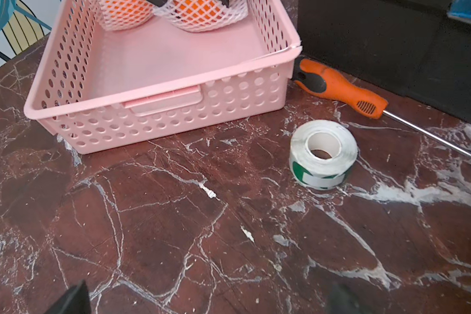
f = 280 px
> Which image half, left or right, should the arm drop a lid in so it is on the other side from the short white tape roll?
Left.
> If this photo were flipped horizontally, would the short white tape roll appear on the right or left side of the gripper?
Left.
